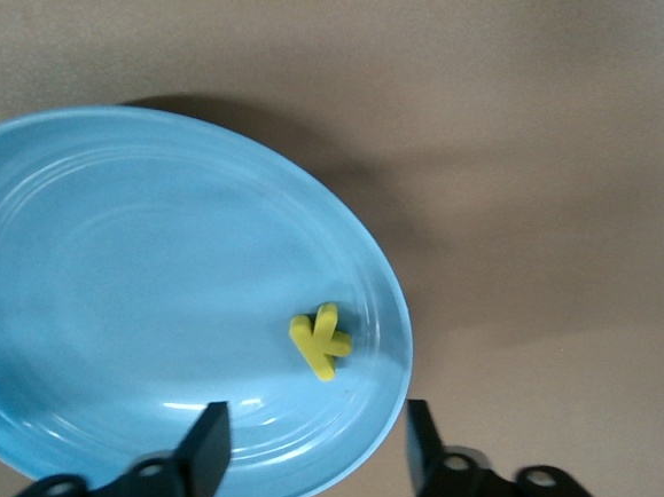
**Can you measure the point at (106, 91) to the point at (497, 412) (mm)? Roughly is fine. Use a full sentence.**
The Euclidean distance from the point at (106, 91) to the point at (497, 412) measures 222 millimetres.

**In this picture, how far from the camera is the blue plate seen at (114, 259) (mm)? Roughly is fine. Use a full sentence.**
From the viewpoint of this photo, the blue plate seen at (114, 259) is 181 millimetres away.

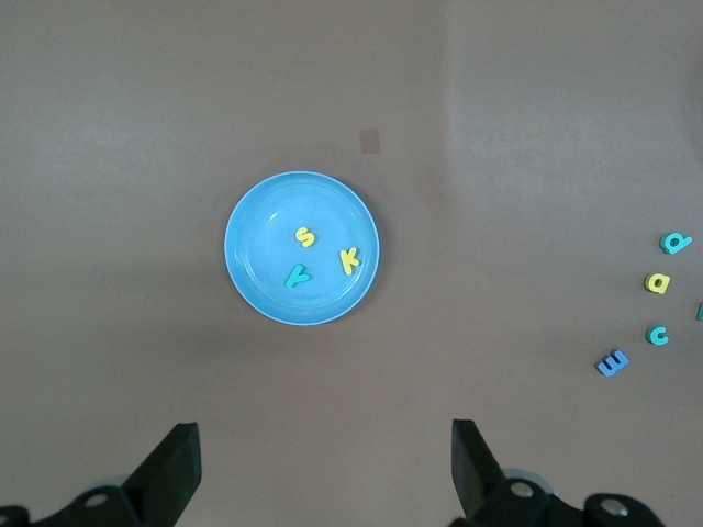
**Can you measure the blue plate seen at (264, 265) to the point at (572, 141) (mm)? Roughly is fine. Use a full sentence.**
The Euclidean distance from the blue plate seen at (264, 265) to the point at (572, 141) measures 427 millimetres.

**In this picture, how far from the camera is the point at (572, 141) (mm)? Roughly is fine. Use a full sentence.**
From the viewpoint of this photo, the point at (572, 141) is 535 millimetres away.

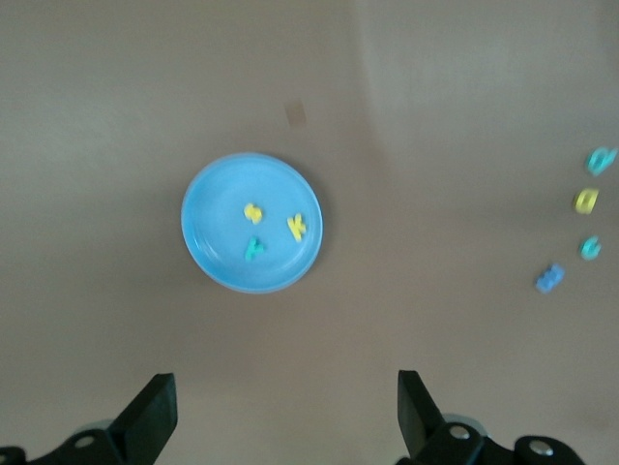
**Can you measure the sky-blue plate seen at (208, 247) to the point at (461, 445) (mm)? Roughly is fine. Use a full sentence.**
The Euclidean distance from the sky-blue plate seen at (208, 247) to the point at (461, 445) measures 493 millimetres.

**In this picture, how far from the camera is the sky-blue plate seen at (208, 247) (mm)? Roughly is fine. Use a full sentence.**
From the viewpoint of this photo, the sky-blue plate seen at (208, 247) is 550 millimetres away.

